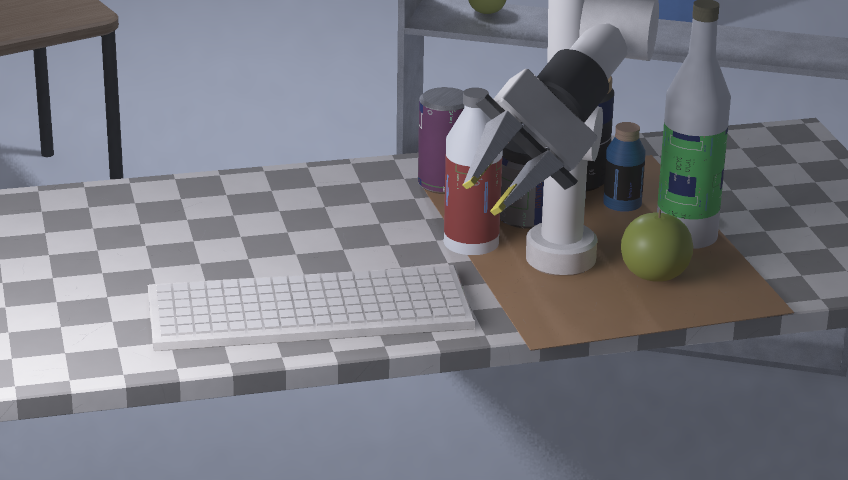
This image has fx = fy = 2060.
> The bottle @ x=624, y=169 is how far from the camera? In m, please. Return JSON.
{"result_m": 2.54}
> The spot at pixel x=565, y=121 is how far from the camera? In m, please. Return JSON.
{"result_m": 2.00}
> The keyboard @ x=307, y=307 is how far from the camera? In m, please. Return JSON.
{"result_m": 2.32}
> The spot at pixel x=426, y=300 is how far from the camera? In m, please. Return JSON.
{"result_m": 2.33}
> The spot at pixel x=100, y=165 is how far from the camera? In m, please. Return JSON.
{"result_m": 4.54}
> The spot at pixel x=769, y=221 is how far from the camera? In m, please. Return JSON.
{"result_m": 2.56}
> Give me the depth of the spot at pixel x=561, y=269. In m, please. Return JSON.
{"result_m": 2.41}
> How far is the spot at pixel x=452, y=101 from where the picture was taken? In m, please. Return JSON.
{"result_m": 2.56}
